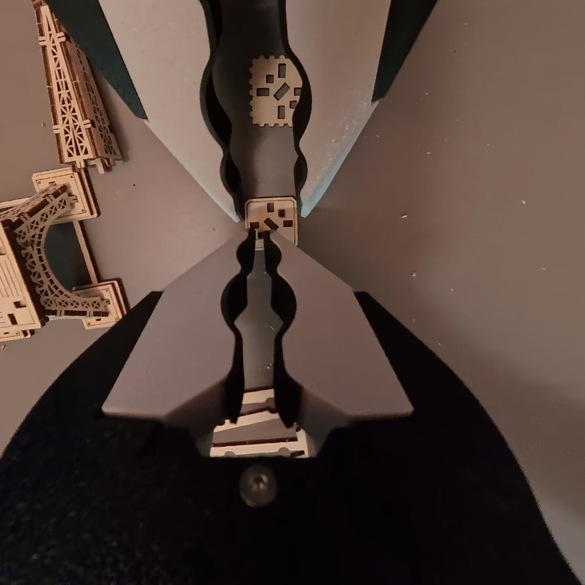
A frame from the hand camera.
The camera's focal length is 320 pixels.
Okay, the surface at (36,149) versus the surface at (359,9): which one's closer to the camera? -> the surface at (359,9)
Is the surface at (320,146) more distant from the camera than 22 cm? Answer yes or no. -> no
Let me know the depth of the surface at (374,184). (in cm) -> around 15.3 cm
